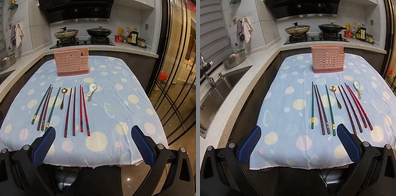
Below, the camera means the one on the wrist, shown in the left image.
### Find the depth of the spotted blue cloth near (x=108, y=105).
14.0 inches

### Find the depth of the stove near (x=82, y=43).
38.3 inches

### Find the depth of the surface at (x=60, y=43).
38.7 inches

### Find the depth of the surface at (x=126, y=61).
38.3 inches

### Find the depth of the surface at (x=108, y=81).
18.7 inches

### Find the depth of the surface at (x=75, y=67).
19.3 inches

